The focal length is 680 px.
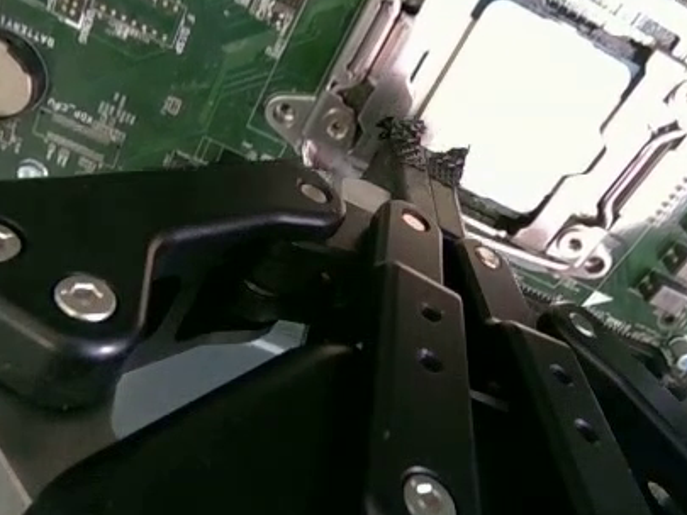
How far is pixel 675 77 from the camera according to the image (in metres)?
0.15

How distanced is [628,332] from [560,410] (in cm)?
12.7

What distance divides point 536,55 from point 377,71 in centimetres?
3.6

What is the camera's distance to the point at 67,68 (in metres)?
0.16

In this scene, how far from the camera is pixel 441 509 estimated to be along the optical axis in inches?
2.51

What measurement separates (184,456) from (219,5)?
4.56 inches

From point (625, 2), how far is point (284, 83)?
8.0cm

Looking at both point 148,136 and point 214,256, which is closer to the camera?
point 214,256

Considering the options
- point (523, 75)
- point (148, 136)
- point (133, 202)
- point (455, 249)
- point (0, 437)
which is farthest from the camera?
point (148, 136)

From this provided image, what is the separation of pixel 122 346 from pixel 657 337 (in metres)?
0.17

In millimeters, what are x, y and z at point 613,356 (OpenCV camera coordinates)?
(45, 17, 112)

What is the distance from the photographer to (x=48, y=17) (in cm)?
15.5

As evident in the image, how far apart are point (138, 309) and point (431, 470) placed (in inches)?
1.40

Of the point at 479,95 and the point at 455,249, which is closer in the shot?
the point at 455,249

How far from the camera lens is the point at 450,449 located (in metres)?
0.07

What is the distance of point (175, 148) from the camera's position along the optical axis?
0.17 metres

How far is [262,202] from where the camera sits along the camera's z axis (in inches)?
4.06

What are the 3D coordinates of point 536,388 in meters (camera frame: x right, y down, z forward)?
(0.025, 0.017, 0.088)

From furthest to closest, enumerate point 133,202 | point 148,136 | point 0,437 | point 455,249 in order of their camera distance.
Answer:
point 148,136 → point 455,249 → point 133,202 → point 0,437

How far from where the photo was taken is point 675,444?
96 mm

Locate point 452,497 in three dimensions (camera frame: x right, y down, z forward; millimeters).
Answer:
(10, 23, 66)

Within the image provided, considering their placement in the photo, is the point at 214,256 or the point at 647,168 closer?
the point at 214,256

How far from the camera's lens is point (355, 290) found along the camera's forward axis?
0.353 ft
